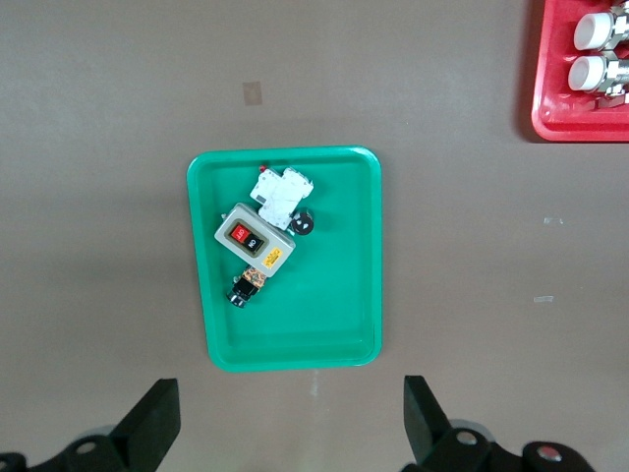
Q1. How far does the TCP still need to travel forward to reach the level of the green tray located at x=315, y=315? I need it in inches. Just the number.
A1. 16.9

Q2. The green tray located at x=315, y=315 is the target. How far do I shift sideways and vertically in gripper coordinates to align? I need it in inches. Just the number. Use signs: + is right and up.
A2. [0.3, -3.7]

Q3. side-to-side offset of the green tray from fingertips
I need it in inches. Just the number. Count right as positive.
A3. 0.3

